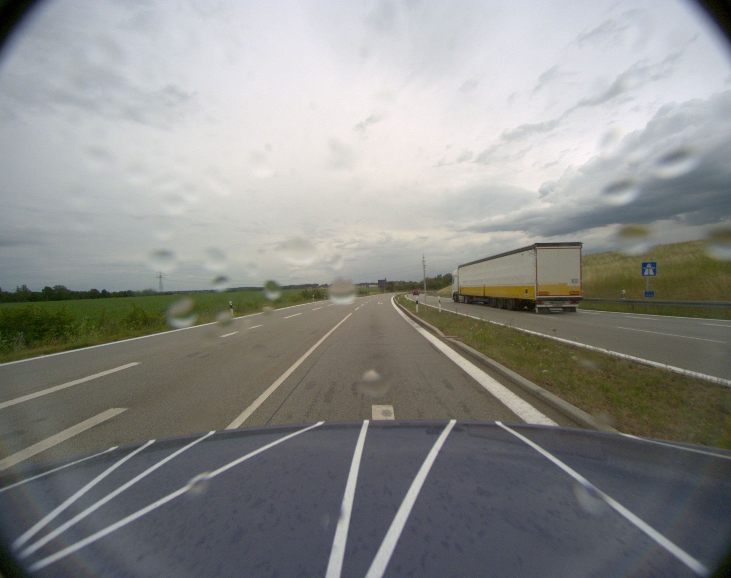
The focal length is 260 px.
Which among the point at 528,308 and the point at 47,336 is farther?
the point at 528,308

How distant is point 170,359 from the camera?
20.9 ft

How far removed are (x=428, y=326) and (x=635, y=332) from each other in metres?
7.08

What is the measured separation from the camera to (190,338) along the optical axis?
9577 mm

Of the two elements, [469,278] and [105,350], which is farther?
[469,278]

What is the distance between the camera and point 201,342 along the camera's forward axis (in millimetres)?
8602

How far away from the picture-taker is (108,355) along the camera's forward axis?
734cm

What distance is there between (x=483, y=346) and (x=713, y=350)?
522 cm

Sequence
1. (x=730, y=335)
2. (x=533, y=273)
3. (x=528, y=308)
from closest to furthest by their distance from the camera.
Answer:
1. (x=730, y=335)
2. (x=533, y=273)
3. (x=528, y=308)

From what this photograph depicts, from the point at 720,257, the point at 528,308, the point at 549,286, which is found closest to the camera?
the point at 549,286

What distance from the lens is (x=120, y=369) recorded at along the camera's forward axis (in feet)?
18.7

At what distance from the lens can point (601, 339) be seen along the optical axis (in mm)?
7905

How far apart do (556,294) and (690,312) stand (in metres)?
7.50

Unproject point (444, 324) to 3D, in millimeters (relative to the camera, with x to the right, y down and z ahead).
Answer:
(3617, 1506, 12021)

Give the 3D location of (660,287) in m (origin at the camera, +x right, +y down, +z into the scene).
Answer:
(22.48, -0.36, 19.67)

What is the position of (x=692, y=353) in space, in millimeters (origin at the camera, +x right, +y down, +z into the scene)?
(7529, 1430, 5942)

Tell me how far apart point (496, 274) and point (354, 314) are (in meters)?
11.1

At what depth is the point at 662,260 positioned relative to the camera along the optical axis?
27.9 metres

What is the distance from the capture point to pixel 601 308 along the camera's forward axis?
18.0 meters

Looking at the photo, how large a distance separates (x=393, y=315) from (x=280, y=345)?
9.65 metres

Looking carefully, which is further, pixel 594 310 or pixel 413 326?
pixel 594 310

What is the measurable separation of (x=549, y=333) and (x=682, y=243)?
48.8m

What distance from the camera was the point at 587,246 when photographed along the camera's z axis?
13.4 m
